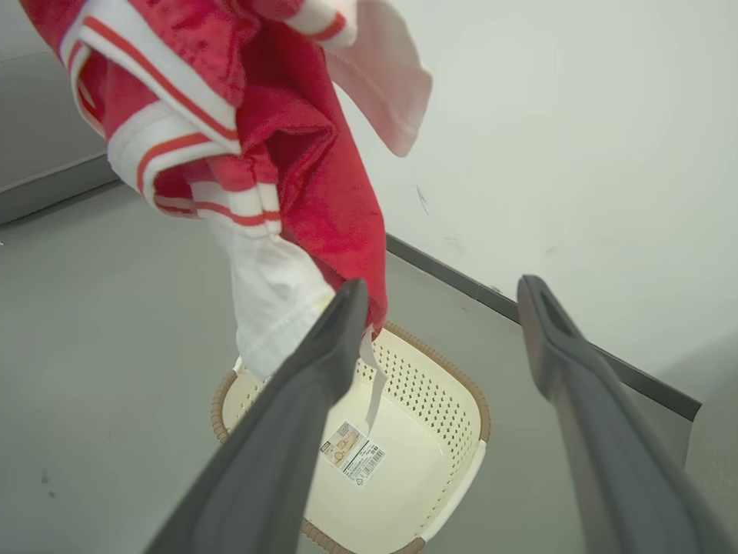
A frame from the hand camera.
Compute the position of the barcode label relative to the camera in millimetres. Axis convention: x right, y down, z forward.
(-101, 250, 531)
